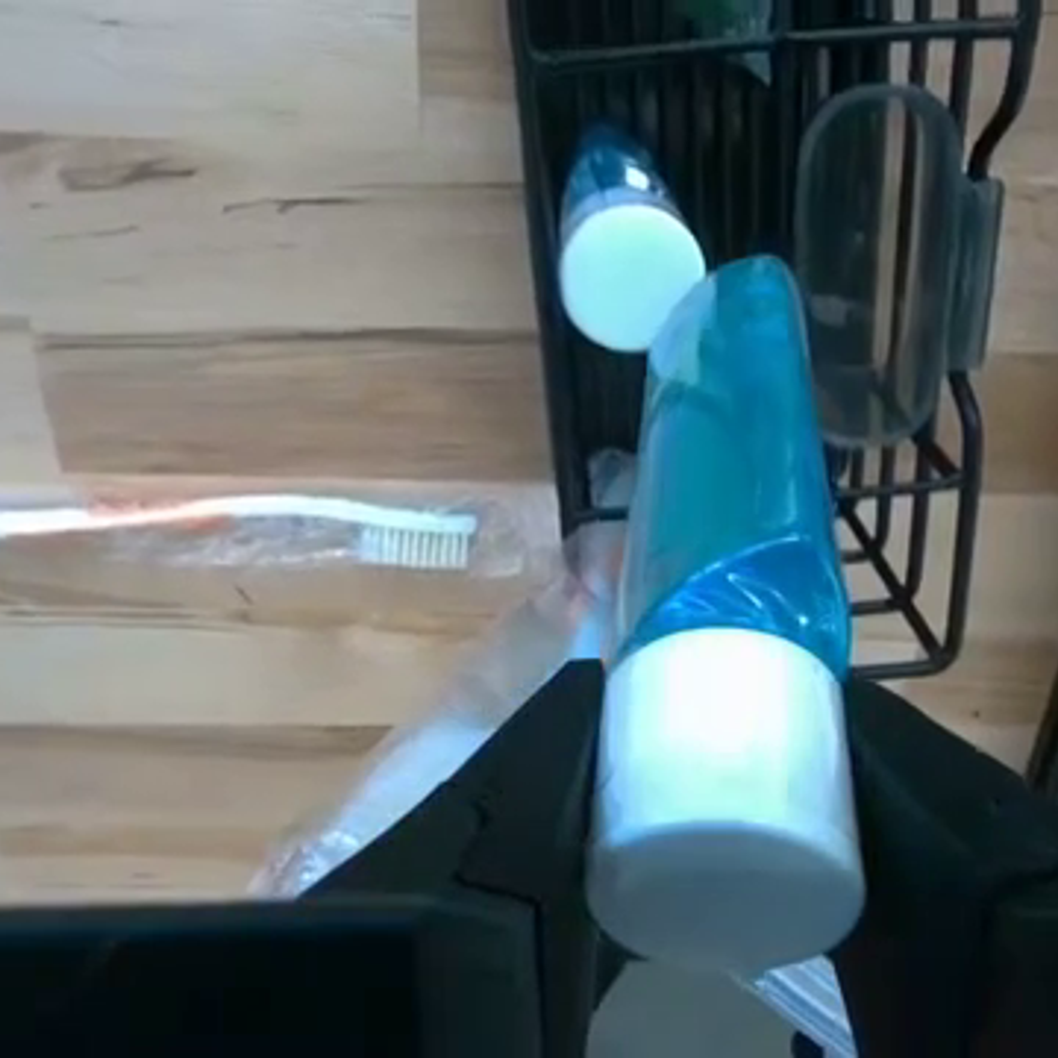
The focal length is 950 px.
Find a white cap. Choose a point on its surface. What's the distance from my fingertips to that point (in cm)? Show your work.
Where the fingertips would meet: at (711, 688), depth ≈ 10.9 cm
White cap: at (727, 891), depth ≈ 7.6 cm
Ahead = object depth − fingertip depth = 7.6 − 10.9 = -3.3 cm
Right of the fingertips ≈ -0.2 cm
Down from the fingertips ≈ 1.1 cm
Straight-line distance = √(ahead² + right² + down²) = √((-3.3)² + (-0.2)² + 1.1²) = 3.5 cm
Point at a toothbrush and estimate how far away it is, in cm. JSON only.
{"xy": [407, 539], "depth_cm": 27.3}
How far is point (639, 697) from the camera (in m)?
0.084
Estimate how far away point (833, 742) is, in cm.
8.3
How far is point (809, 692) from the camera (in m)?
0.086
